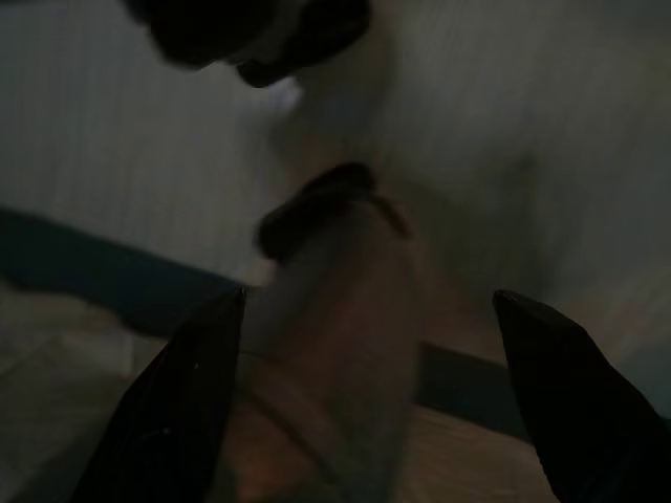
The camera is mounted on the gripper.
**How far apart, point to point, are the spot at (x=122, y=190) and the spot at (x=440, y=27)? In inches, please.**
Around 18.7 in, point to point.

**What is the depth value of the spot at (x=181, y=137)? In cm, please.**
57.0 cm or so.

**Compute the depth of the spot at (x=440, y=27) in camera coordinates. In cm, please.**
That's 49.7 cm.

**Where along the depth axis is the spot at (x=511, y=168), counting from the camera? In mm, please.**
The camera is 533 mm from the spot at (x=511, y=168).

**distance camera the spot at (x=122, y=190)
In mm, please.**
It's roughly 603 mm from the lens.

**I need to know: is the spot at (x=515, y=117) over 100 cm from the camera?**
no

